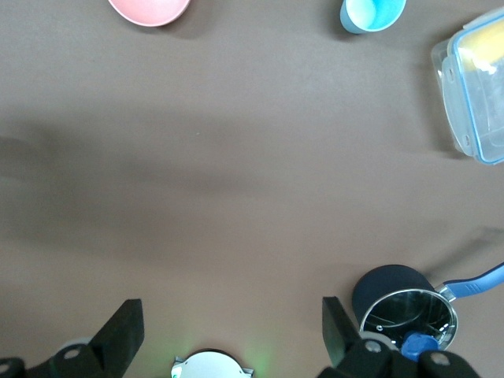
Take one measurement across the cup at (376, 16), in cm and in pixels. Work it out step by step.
True size: about 8.2 cm
Edges: (340, 16), (398, 16)
Size in the image = 398 - 340 = 58 px
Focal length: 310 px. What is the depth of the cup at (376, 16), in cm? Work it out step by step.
Depth = focal length * true size / size in the image = 310 * 8.2 / 58 = 43.8 cm
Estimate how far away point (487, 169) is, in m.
0.537
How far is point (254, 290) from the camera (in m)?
0.636
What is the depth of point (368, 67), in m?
0.493
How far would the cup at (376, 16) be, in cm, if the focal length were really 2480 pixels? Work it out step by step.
Depth = focal length * true size / size in the image = 2480 * 8.2 / 58 = 350.6 cm
